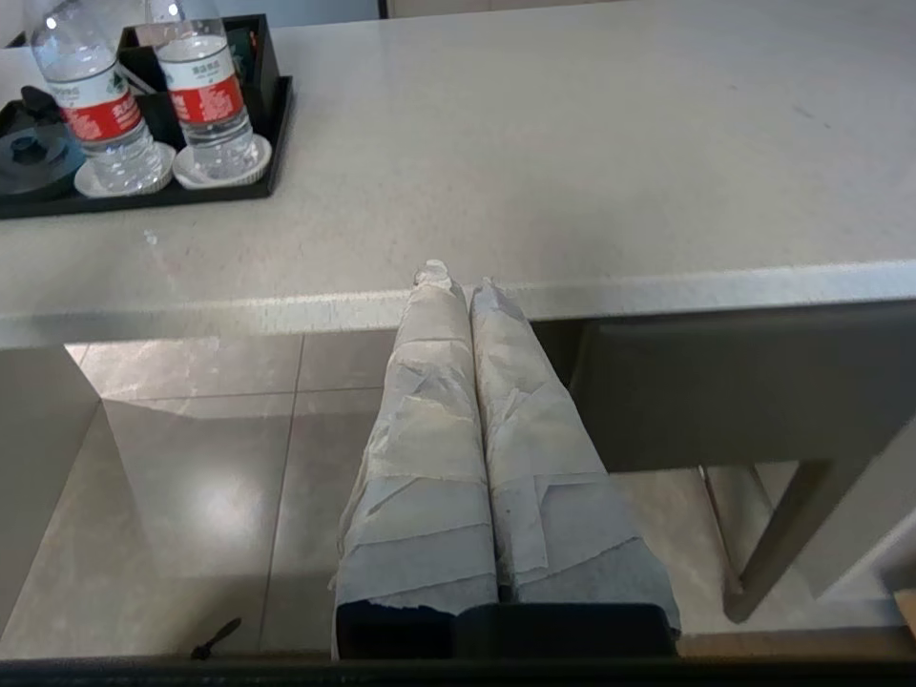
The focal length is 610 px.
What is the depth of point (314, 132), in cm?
63.3
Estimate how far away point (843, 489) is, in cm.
82.3
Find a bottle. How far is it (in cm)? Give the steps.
Position in the image: (70, 44)
Edge pixels: (61, 107), (125, 80)
Span in the image = √((125 - 61)² + (107 - 80)²) = 69 px
Physical span ≈ 6.0 cm
Depth = focal length · physical span / span in the image = 610 · 6.0 / 69 = 53.0 cm
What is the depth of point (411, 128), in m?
0.62
